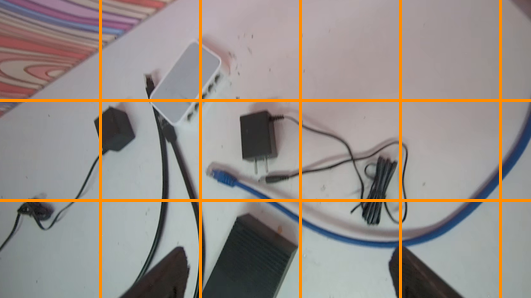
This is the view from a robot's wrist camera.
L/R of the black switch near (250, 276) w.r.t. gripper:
left
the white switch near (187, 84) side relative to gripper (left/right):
left
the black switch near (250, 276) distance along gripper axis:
6.6 centimetres
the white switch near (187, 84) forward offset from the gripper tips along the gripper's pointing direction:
22.5 centimetres
